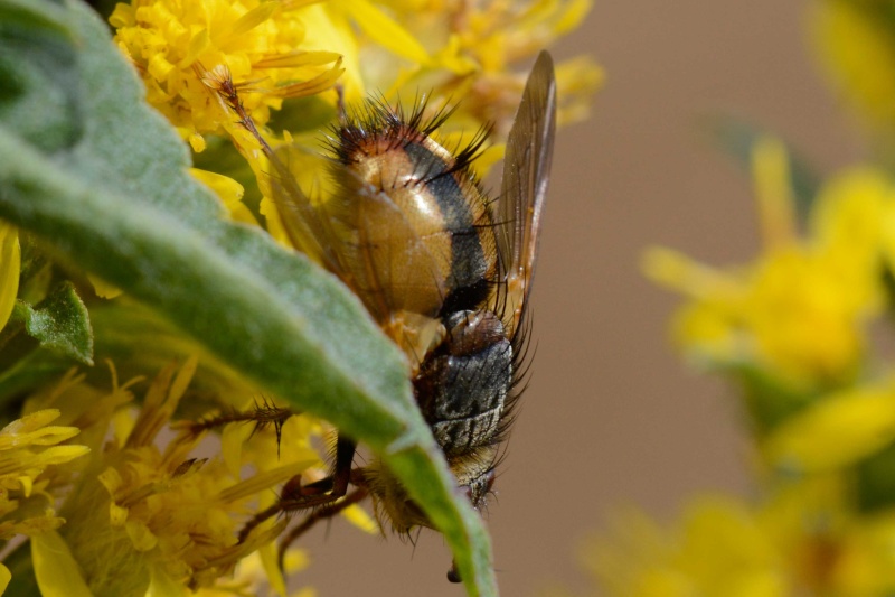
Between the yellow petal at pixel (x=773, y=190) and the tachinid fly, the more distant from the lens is the yellow petal.
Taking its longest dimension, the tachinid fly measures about 10mm.
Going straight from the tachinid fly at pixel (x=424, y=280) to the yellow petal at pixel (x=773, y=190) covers 35mm.
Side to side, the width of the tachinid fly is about 5mm.
